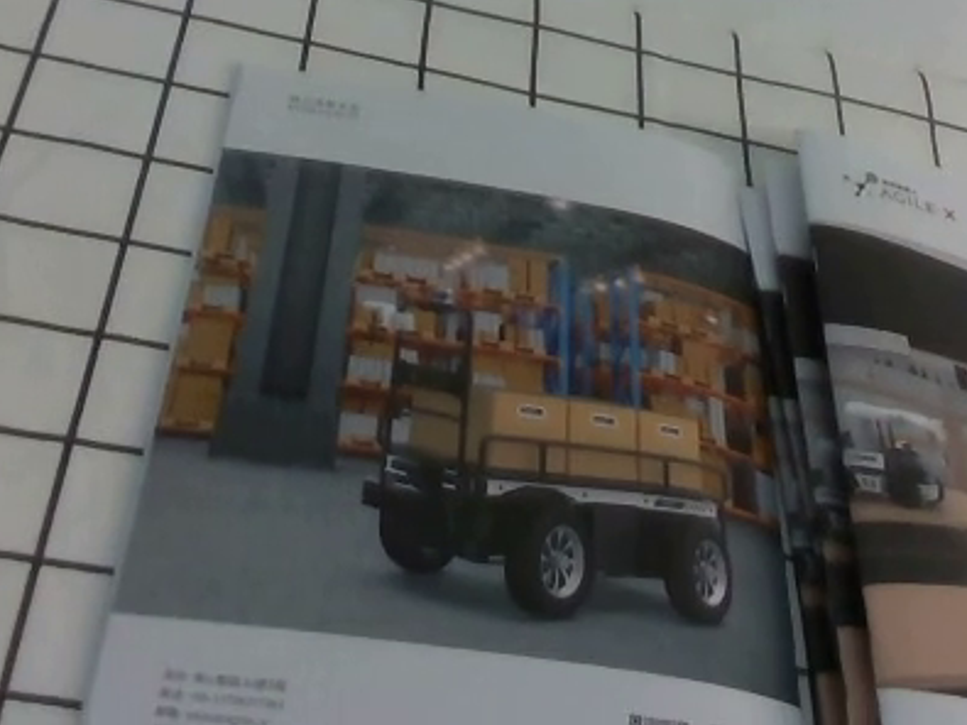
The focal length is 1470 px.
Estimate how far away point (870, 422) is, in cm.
52.3
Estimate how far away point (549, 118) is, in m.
0.606
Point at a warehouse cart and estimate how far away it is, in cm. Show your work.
Location: (471, 493)
Endpoints: (380, 431), (725, 549)
Apparent size = sqrt((725 - 380)**2 + (549 - 431)**2) = 365 px
Real size ~ 11.9 cm
Depth = focal length * real size / apparent size = 1470 * 11.9 / 365 = 47.9 cm
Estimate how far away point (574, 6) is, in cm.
67.1
